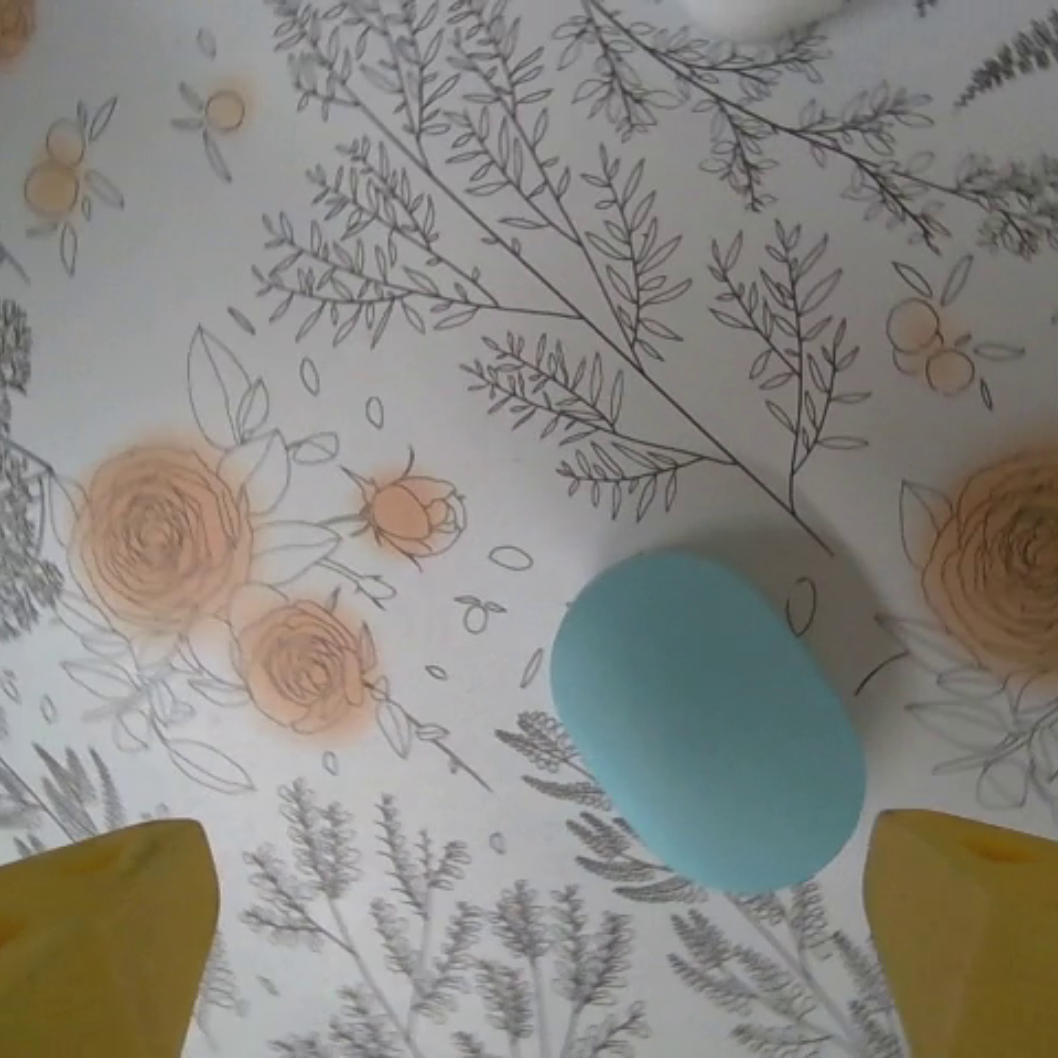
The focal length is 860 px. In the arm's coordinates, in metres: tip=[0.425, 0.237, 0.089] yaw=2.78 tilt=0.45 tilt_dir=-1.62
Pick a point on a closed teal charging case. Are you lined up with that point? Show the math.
Closed teal charging case: at (708, 717)
Spot straight below the gripper: (583, 738)
Error right in the picture ≈ 0.020 m
Error up in the picture ≈ 0.004 m
Picture right, in the arm's axes = (cos(yaw), sin(yaw)) = (cos(2.78), sin(2.78)) = (-0.935, 0.354)
Picture up, in the arm's axes = (-sin(yaw), cos(yaw)) = (-0.354, -0.935)
Move = error right · picture right + error up · picture up = 0.020 · (-0.935, 0.354) + 0.004 · (-0.354, -0.935) = (-0.020, 0.003) m
Goal = tip + move = (0.425, 0.237) + (-0.020, 0.003) = (0.405, 0.240) m
Length of the move = √((-0.020)² + 0.003²) = 0.02022 m
Lined up (within 0.02 m)? 0.02022 ≥ 0.02, so no
